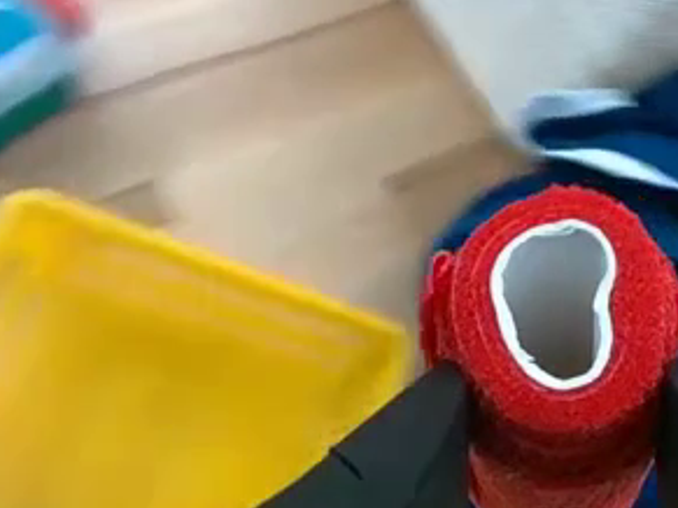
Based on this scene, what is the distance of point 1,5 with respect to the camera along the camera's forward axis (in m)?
0.327

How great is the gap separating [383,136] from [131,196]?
124 millimetres

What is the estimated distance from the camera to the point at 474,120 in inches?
16.13

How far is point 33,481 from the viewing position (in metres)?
0.309

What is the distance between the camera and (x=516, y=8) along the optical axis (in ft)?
1.146

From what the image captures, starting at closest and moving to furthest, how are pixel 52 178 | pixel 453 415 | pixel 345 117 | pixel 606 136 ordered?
pixel 453 415 → pixel 606 136 → pixel 52 178 → pixel 345 117

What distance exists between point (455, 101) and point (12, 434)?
0.259 meters

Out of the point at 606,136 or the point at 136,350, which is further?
the point at 136,350

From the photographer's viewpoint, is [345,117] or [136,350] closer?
[136,350]

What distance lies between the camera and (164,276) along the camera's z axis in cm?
32.0

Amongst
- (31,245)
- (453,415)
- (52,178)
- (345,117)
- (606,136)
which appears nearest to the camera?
(453,415)

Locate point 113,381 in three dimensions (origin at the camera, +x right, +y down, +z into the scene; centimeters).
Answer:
(-8.8, 5.1, 32.6)

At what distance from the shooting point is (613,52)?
0.993 ft

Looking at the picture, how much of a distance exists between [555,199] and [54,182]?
11.53 inches

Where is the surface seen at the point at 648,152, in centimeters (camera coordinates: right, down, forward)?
(11.9, -3.9, 27.5)

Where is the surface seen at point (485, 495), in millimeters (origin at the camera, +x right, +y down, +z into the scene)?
(23, 37, 114)

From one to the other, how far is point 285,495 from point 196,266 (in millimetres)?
239

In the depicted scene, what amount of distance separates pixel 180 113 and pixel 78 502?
0.583ft

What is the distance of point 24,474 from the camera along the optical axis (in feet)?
1.015

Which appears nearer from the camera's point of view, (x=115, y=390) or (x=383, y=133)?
(x=115, y=390)

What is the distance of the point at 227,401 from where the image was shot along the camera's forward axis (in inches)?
12.95

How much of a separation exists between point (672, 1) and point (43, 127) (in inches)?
10.69

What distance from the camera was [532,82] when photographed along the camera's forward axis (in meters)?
0.362
